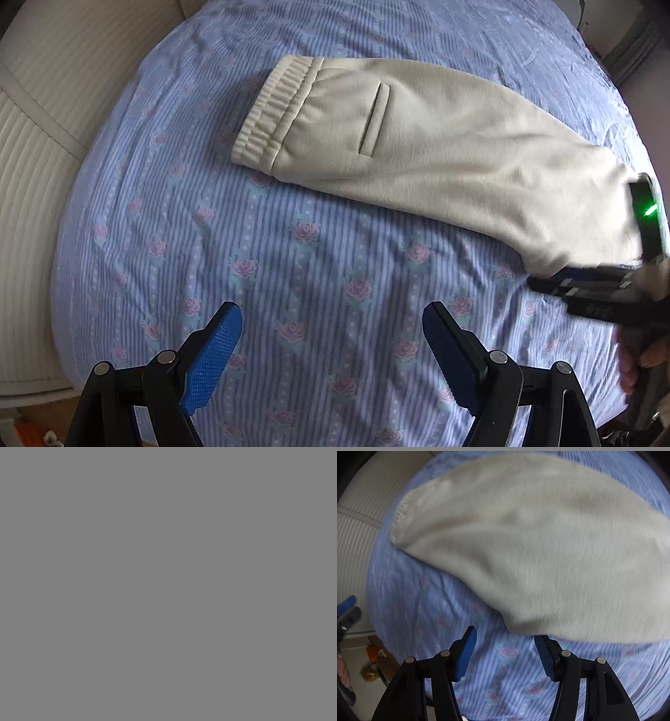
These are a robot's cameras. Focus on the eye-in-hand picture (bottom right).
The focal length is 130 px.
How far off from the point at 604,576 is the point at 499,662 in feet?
0.481

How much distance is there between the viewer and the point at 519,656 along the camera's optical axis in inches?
5.11

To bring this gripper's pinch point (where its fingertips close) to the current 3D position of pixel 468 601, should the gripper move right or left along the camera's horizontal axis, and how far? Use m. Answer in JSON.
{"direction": "left", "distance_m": 0.044}

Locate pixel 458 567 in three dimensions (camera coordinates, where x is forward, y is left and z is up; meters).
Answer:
(0.139, 0.055, 0.030)

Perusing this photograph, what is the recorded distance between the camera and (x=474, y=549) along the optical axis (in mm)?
127

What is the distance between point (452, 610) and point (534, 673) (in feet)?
0.410

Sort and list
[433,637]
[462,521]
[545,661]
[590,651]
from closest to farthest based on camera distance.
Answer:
1. [545,661]
2. [590,651]
3. [462,521]
4. [433,637]

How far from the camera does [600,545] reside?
0.094 metres

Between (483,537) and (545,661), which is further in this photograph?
(483,537)

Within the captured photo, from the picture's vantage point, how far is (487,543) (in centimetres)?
12.1

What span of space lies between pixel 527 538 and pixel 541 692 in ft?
0.585

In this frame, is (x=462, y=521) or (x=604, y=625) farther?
(x=462, y=521)

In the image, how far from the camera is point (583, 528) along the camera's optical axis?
96 mm

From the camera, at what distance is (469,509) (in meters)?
0.129

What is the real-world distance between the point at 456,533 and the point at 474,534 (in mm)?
28

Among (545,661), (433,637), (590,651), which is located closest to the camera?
(545,661)

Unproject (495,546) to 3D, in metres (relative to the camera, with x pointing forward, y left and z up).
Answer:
(0.118, 0.009, 0.045)

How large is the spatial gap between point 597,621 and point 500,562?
10.9 cm

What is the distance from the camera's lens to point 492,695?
0.138 metres

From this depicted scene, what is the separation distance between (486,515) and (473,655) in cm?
16.9

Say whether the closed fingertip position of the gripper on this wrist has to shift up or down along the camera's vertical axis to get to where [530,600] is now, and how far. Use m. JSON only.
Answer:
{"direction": "up", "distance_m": 0.030}

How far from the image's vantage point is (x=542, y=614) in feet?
0.354

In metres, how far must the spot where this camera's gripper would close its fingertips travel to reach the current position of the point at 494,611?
0.023

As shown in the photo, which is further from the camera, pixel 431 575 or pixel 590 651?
pixel 431 575

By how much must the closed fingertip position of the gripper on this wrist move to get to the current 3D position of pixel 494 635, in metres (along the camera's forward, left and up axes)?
(0.007, 0.013, -0.010)

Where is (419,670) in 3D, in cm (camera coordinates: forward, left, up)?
(5.8, 5.6, -5.0)

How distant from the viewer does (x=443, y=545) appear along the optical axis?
0.143 metres
